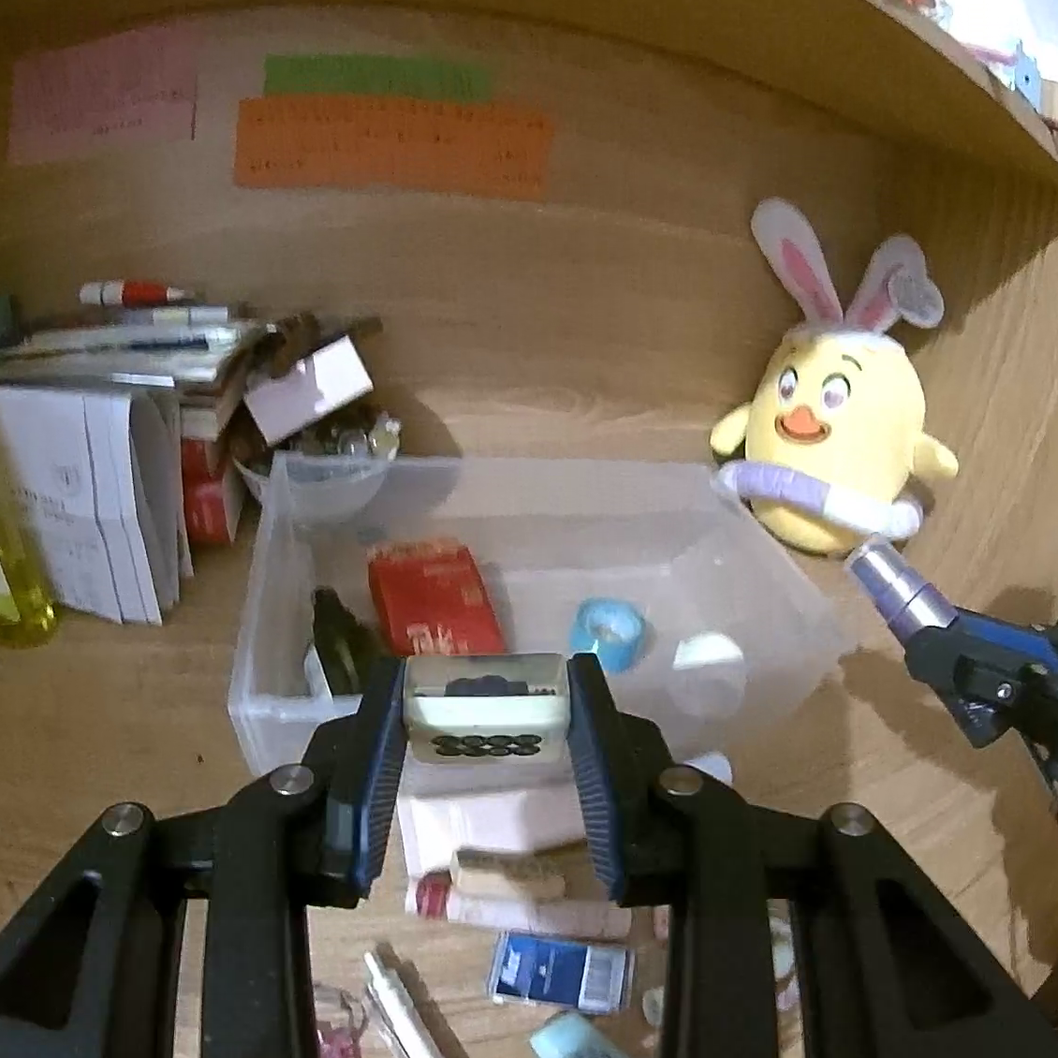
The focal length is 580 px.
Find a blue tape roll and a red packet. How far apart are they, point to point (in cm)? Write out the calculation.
Blue tape roll: at (608, 629), depth ≈ 29.4 cm
Red packet: at (433, 595), depth ≈ 29.0 cm
Gap in the image plane ≈ 9.2 cm
Depth gap = 29.4 - 29.0 = 0.4 cm
Straight-line distance = sqrt(gap in the image plane^2 + depth gap^2) = sqrt(9.2^2 + 0.4^2) = 9.2 cm
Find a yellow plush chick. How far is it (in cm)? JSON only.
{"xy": [830, 447], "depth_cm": 34.9}
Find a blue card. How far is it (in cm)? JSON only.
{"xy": [560, 971], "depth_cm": 15.7}
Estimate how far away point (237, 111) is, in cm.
26.8
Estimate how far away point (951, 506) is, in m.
0.351
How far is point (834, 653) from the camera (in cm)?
22.1
